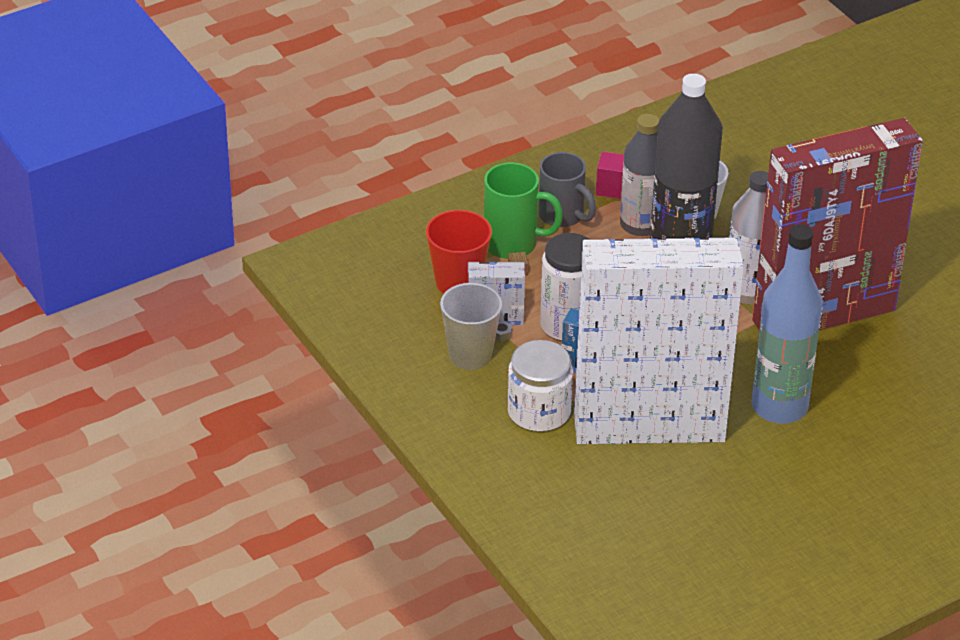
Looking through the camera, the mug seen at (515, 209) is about 3.7 meters away.
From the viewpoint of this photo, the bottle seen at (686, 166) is 3.6 meters away.
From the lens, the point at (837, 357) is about 3.6 meters away.
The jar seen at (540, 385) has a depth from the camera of 3.4 meters.
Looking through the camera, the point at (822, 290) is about 3.6 meters away.
